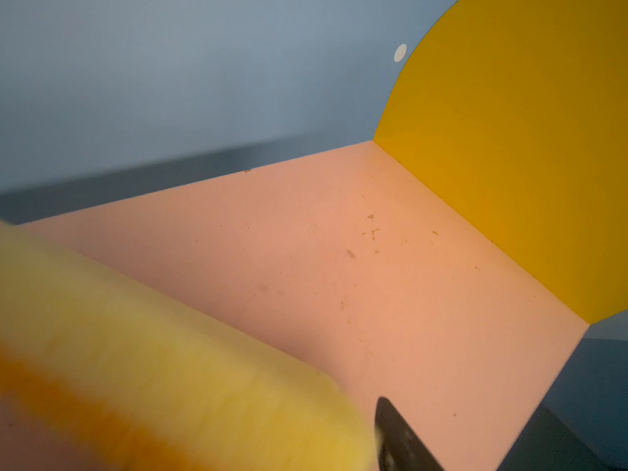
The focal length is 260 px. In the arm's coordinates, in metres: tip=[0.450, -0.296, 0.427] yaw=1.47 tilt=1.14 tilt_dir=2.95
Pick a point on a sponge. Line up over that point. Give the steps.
Sponge: at (214, 411)
Where the gripper would land: (287, 421)
Offset right in the image ≈ -0.028 m
Offset up in the image ≈ -0.001 m
Image right, in the arm's axes = (cos(yaw), sin(yaw)) = (cos(1.47), sin(1.47)) = (0.101, 0.995)
Image up, in the arm's axes = (-sin(yaw), cos(yaw)) = (-0.995, 0.101)
Move = offset right × image right + offset up × image up = -0.028 × (0.101, 0.995) + (-0.001) × (-0.995, 0.101) = (-0.002, -0.028) m
New position = tip + move = (0.450, -0.296) + (-0.002, -0.028) = (0.448, -0.324) m
Length of the move = √((-0.002)² + (-0.028)²) = 0.028 m
Lined up before moving (within 0.02 m)? 0.028 ≥ 0.02, so no
